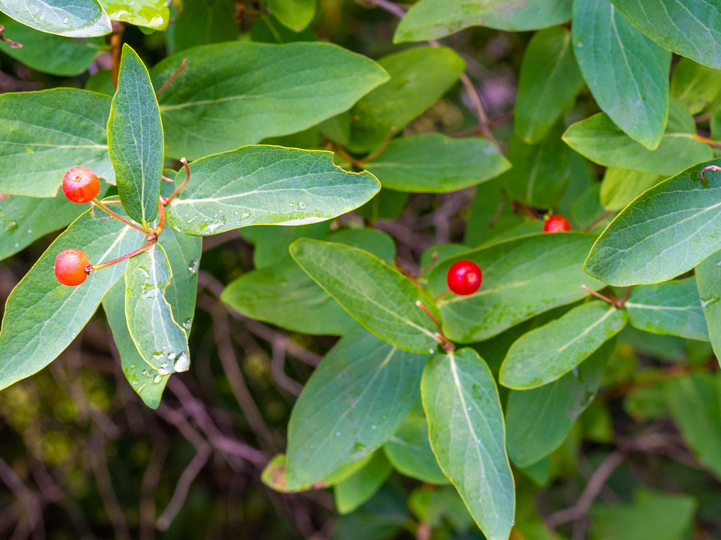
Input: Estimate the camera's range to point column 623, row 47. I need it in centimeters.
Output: 18.6 centimeters.
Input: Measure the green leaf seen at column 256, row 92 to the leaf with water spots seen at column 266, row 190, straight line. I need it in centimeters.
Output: 4.4 centimeters.
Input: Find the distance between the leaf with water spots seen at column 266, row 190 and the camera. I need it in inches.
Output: 5.7 inches.
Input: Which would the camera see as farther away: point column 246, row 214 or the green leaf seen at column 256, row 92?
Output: The green leaf seen at column 256, row 92.
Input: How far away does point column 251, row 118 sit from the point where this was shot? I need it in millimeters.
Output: 180 millimeters.
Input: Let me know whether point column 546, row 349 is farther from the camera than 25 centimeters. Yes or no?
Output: No.
